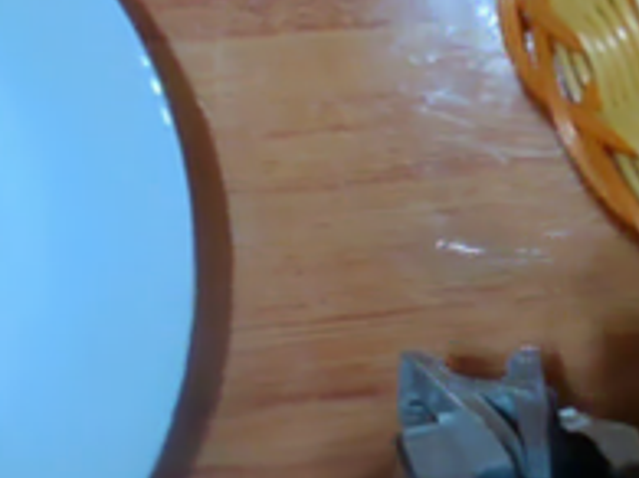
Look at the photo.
What distance separates pixel (335, 293) from pixel (512, 37)?
A) 11.4 centimetres B) 8.0 centimetres
B
How far is pixel (493, 119) to pixel (375, 397)?
A) 1.5 centimetres B) 6.8 centimetres C) 3.2 centimetres D) 14.4 centimetres
B
As seen in the photo, which lies farther from the camera: pixel (470, 171) or pixel (512, 37)?
A) pixel (470, 171) B) pixel (512, 37)
A
How far away does pixel (335, 293) sit from the point where this was shot?
A) 11.7 centimetres B) 19.8 centimetres C) 33.8 centimetres D) 57.5 centimetres
C
Could you estimate how far pixel (493, 119) is from the camera?
A) 32.9 centimetres B) 71.7 centimetres C) 15.1 centimetres
A
So is pixel (539, 119) further from the camera than 14 centimetres, would you say?
A) No B) Yes
B
Along the viewing direction, how far away is pixel (145, 319)?
A) 31.9 centimetres B) 19.8 centimetres C) 12.3 centimetres
A
